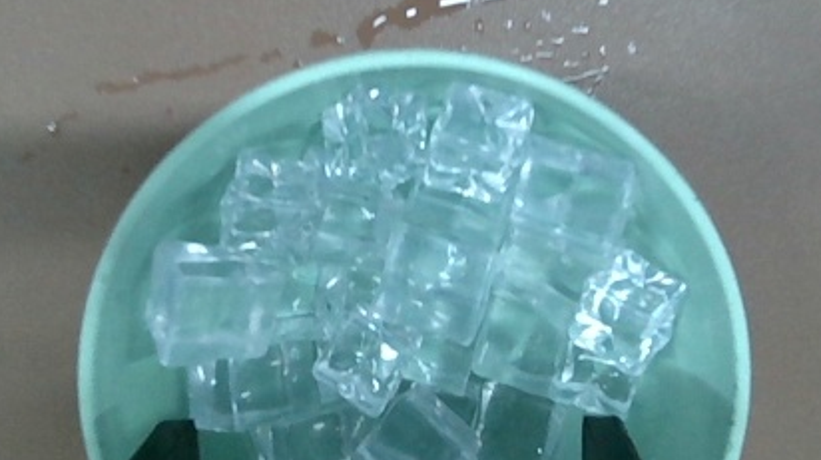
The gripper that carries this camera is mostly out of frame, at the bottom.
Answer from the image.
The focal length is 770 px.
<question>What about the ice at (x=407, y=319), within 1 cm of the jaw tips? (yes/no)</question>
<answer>No.</answer>
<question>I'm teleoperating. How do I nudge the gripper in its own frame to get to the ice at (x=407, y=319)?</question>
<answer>It's 0.3 cm right, 2.2 cm up and 1.6 cm forward in the gripper's frame.</answer>
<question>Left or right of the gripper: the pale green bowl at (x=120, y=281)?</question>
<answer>My answer: left.</answer>
